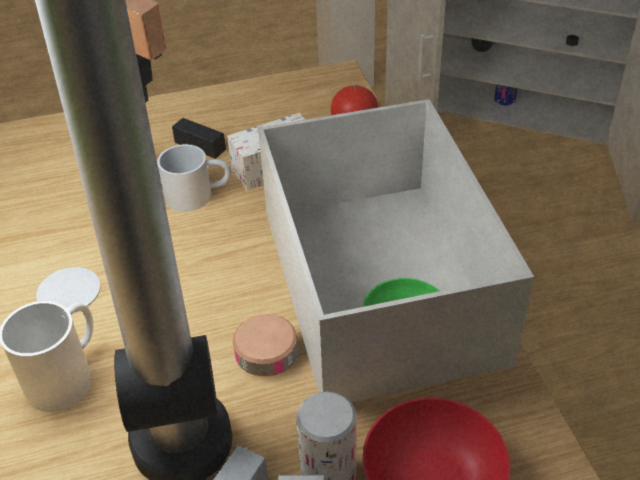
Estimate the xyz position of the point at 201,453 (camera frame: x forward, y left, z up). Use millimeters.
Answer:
(1005, 139, -250)

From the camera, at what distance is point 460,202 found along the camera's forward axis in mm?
1204

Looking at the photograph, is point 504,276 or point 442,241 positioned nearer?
point 504,276

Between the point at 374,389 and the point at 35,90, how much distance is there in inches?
82.94

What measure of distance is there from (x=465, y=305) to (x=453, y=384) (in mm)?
144

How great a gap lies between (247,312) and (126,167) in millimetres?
476

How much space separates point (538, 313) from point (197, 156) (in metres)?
1.032

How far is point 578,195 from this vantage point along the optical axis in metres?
2.351

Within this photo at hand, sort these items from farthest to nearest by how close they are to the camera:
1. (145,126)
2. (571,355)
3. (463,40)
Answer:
(463,40), (571,355), (145,126)

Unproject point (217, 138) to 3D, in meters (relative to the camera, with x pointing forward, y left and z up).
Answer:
(1.444, 0.173, 0.171)

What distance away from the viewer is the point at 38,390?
41.94 inches

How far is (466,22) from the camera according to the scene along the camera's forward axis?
2490 mm

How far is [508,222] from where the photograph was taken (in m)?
2.281

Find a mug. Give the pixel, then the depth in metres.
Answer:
(55, 366), 1.044 metres

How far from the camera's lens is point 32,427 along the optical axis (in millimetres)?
1080

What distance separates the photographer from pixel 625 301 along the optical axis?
2.066 meters

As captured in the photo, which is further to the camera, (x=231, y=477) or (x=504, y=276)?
(x=504, y=276)

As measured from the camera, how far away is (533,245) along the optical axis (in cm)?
221.5
